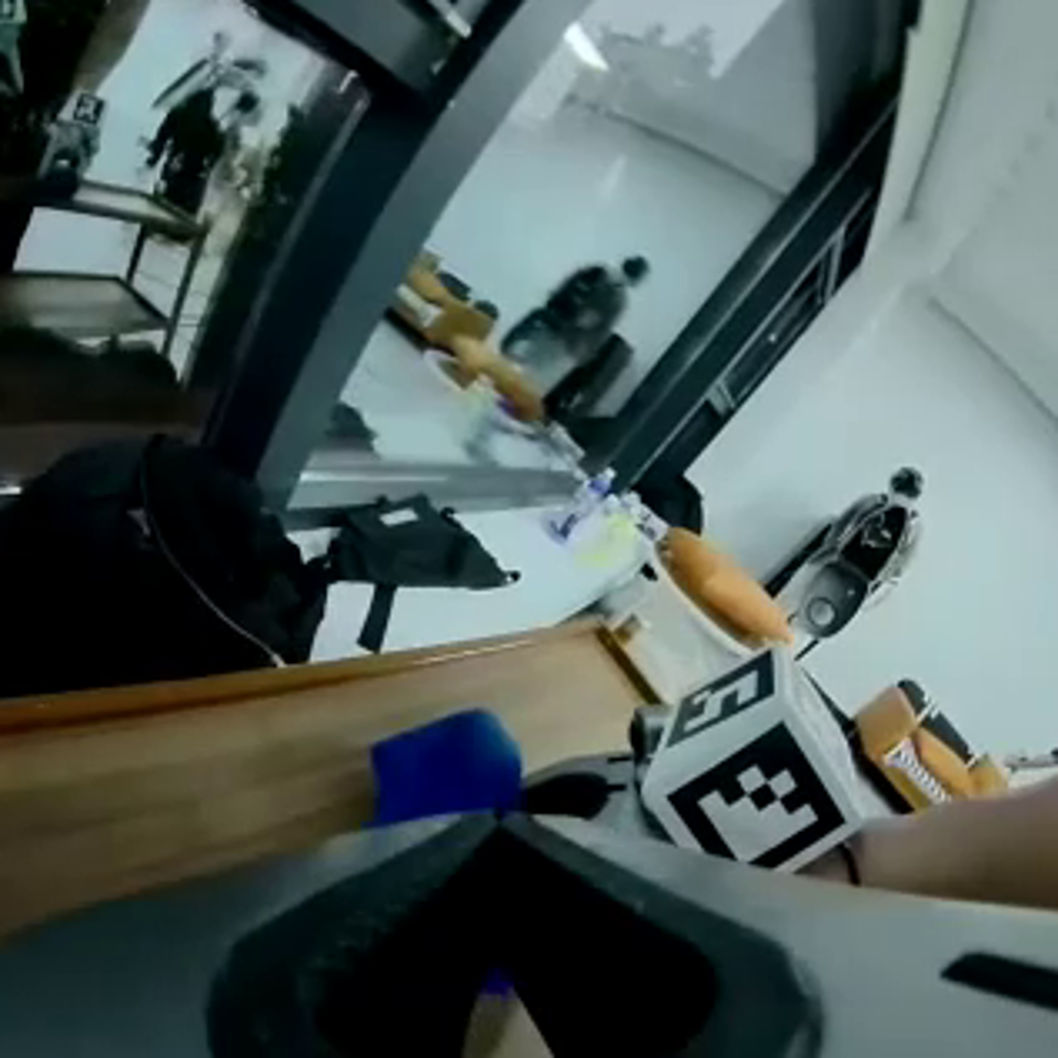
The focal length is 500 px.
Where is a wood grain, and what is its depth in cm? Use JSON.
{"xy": [135, 785], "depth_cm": 18.9}
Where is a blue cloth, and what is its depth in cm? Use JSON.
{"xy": [448, 769], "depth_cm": 25.2}
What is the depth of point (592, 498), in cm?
144.5
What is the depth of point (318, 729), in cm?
26.8
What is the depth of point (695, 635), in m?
1.743
